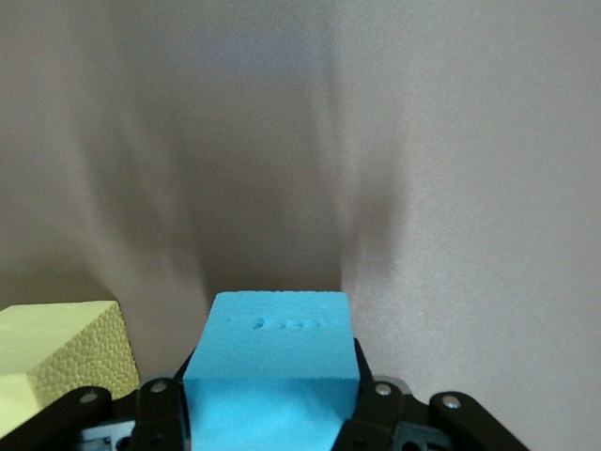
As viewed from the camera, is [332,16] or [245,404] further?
[332,16]

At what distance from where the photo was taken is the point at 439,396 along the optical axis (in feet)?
0.366

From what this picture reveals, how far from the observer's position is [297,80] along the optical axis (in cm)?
15.2

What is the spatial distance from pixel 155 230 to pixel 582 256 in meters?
0.200

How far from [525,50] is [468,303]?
4.39 inches

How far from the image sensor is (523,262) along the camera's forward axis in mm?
167

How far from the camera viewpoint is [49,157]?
0.171 meters

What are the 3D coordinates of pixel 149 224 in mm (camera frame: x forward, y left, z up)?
(176, 75, 3)

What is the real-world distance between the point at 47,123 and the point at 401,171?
0.533ft

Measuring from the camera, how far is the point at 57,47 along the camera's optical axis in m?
0.156

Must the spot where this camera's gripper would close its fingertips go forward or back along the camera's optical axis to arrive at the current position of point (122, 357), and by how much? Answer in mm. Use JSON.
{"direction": "forward", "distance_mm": 27}

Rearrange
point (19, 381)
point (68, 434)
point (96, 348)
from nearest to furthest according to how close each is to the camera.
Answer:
point (68, 434)
point (19, 381)
point (96, 348)

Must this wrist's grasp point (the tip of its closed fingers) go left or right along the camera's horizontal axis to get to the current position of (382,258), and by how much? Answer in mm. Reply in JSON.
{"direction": "right", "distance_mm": 48}

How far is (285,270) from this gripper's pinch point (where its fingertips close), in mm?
45

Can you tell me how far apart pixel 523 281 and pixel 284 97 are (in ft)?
0.453

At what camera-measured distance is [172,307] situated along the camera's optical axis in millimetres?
189

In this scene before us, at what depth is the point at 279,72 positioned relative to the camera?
152mm

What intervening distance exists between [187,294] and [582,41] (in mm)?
203

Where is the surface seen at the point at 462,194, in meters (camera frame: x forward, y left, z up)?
(0.160, -0.070, 0.015)

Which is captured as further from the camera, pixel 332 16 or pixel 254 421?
pixel 332 16

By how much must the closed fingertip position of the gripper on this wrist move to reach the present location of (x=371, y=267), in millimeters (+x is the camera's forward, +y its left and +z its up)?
(9, -43, 44)

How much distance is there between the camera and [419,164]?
0.517 feet

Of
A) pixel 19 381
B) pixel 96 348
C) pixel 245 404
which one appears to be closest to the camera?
pixel 245 404

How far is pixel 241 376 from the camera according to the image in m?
0.114

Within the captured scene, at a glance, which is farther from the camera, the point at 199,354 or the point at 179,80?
the point at 179,80

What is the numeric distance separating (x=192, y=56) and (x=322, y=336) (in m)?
0.126

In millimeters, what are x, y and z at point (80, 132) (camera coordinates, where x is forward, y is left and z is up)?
(166, 103, 44)
